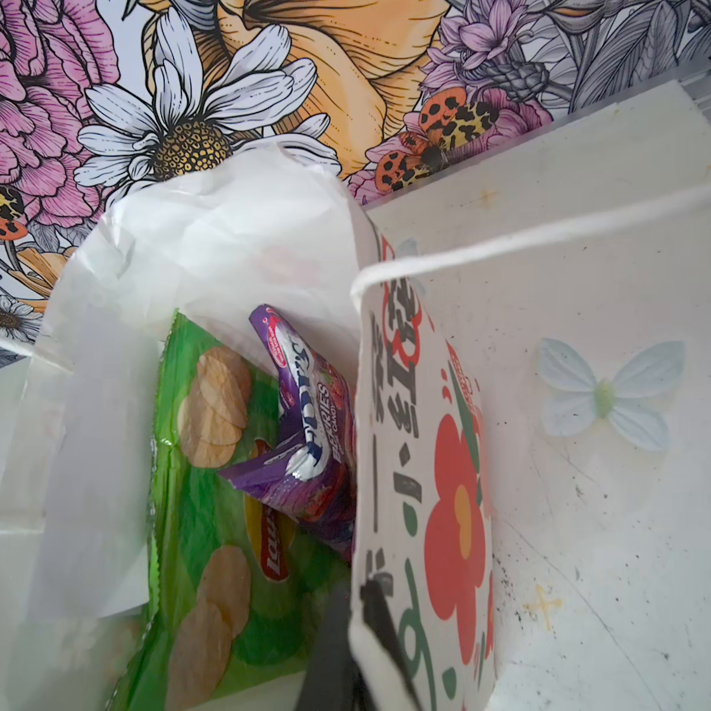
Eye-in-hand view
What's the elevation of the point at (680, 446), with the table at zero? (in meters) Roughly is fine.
0.00 m
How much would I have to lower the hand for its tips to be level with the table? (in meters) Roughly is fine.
0.25 m
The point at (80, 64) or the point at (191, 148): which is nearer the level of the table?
the point at (191, 148)
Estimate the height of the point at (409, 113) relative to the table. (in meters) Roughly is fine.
0.06 m
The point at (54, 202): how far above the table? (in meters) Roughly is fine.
0.16 m
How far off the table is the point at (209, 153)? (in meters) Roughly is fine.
0.13 m
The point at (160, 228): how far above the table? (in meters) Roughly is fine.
0.24 m
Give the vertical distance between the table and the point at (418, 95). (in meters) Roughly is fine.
0.08 m
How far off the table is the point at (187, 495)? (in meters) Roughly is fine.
0.17 m
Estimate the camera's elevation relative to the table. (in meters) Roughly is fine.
0.35 m
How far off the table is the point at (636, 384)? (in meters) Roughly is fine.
0.00 m
